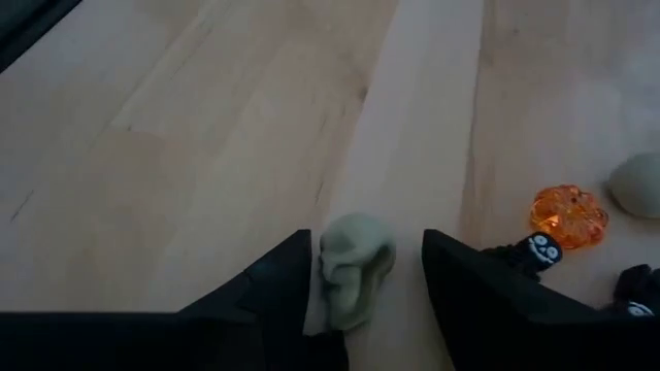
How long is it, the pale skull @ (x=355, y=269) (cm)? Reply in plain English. It measures roughly 3.3 centimetres.
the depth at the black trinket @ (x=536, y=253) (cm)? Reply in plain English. Approximately 9.7 centimetres.
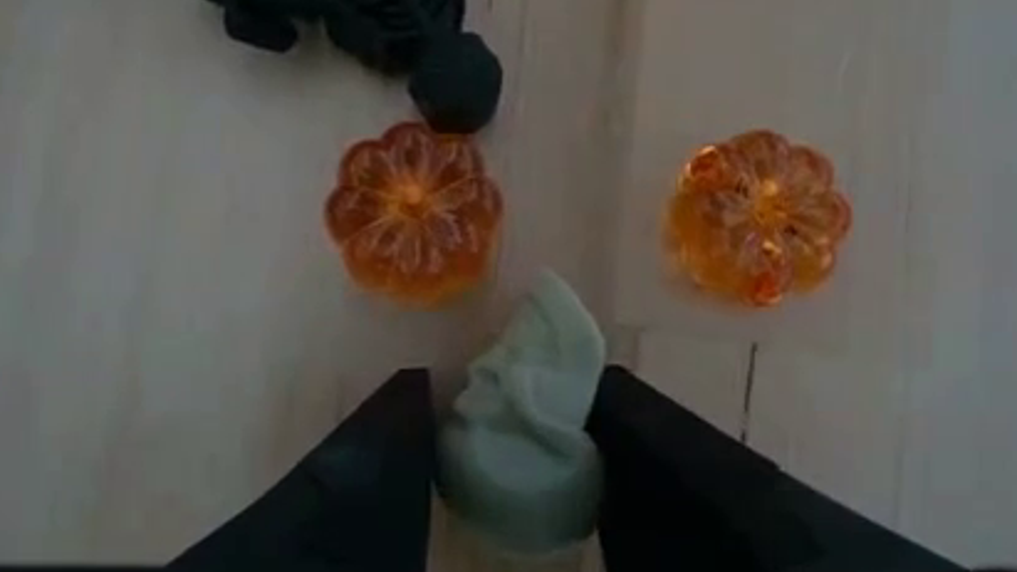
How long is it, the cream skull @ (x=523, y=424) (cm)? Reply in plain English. It measures roughly 3.1 centimetres.
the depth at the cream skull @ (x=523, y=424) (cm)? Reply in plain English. Approximately 9.2 centimetres.
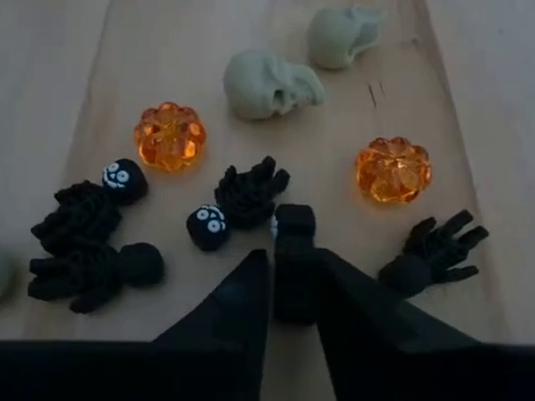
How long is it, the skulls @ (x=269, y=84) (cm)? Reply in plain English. It measures roughly 3.0 centimetres.
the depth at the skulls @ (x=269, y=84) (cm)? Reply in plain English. Approximately 12.1 centimetres.
